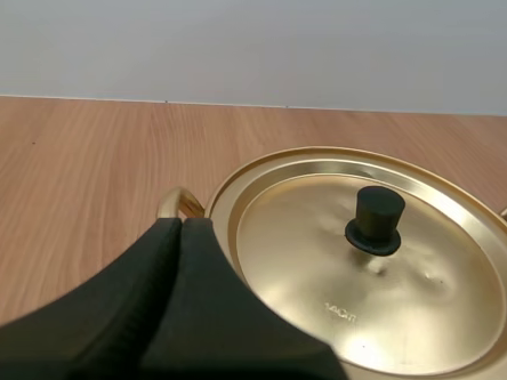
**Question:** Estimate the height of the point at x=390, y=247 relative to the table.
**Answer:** Relative to the table, the height of the point at x=390, y=247 is 0.079 m.

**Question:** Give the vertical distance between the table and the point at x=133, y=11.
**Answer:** The point at x=133, y=11 is 0.099 m above the table.

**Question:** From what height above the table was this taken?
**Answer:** The lens's height over the table is 0.228 m.

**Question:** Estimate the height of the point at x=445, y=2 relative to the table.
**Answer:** Measured up from the table, the point at x=445, y=2 is at 0.131 m.

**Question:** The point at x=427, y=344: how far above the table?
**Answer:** Measured up from the table, the point at x=427, y=344 is at 0.068 m.

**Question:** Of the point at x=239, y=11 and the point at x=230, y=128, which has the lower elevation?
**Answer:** The one that's lower is the point at x=230, y=128.

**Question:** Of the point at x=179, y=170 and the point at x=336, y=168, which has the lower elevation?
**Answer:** The one that's lower is the point at x=179, y=170.

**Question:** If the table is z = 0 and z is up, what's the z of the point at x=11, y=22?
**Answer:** Relative to the table, the height of the point at x=11, y=22 is 0.080 m.

